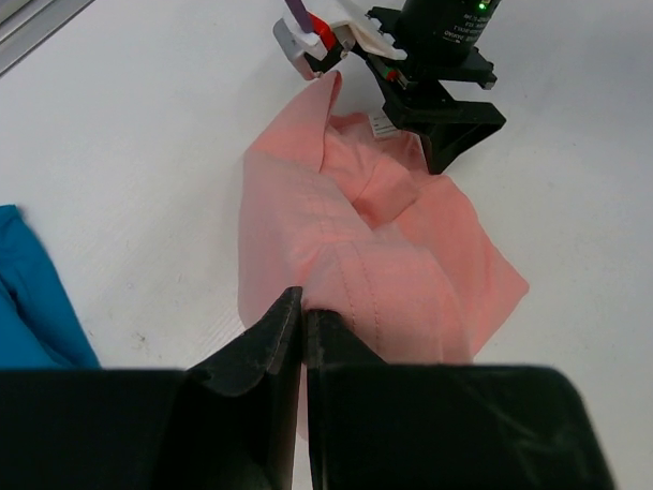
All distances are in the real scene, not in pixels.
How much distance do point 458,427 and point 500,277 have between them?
37.7 centimetres

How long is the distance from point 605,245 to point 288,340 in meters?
0.404

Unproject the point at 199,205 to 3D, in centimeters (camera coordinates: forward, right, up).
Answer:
(38.4, -11.6, 3.6)

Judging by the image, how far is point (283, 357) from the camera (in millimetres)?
86

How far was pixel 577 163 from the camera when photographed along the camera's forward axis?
0.413m

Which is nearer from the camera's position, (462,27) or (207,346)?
(462,27)

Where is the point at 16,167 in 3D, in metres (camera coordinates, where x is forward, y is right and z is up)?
(0.384, -0.289, 0.072)

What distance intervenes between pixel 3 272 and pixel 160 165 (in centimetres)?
15.8

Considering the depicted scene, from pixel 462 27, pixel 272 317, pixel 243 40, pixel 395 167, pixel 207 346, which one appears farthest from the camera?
pixel 243 40

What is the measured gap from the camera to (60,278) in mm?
363

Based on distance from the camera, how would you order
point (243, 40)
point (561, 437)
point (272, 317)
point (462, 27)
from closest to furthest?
point (561, 437), point (272, 317), point (462, 27), point (243, 40)

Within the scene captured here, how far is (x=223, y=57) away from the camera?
0.421 metres

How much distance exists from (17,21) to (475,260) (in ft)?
1.644

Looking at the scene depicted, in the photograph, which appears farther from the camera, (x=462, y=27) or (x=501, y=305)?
(x=501, y=305)

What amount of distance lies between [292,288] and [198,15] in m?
0.402

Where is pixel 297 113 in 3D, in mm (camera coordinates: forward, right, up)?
(347, -24, 109)

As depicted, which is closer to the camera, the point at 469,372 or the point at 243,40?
the point at 469,372

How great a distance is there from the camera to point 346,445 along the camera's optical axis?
3.0cm

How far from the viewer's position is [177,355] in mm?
352

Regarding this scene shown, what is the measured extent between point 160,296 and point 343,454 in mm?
365

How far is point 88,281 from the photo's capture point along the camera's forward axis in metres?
0.363

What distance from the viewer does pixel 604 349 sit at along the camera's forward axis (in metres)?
0.371

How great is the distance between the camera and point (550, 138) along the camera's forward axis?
0.418 m
